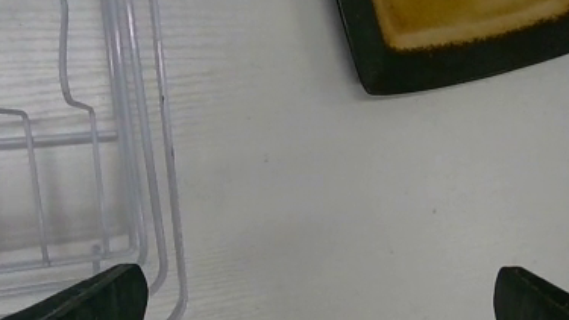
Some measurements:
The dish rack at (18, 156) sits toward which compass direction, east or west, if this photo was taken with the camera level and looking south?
east
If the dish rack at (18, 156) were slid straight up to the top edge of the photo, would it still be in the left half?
yes
